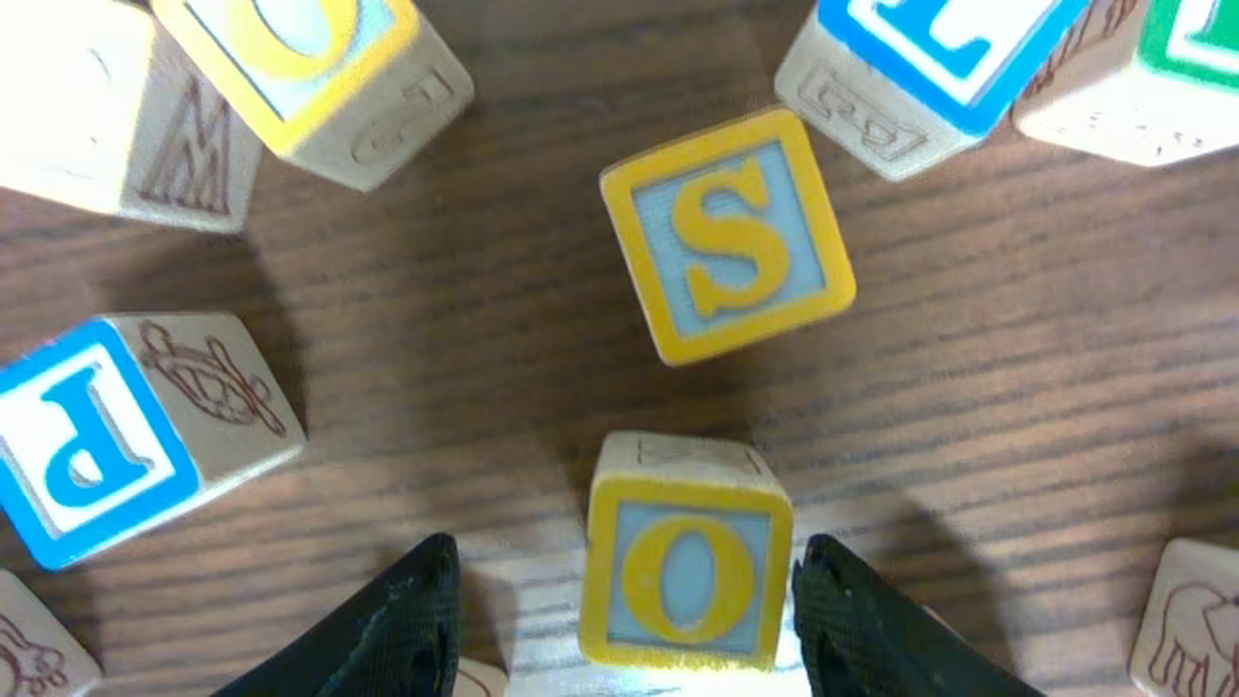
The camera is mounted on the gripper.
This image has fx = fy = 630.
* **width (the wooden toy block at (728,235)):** 2.9 centimeters
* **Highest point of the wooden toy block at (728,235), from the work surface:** 3.0 centimeters
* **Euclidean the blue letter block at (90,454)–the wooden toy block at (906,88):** 13.1 centimeters
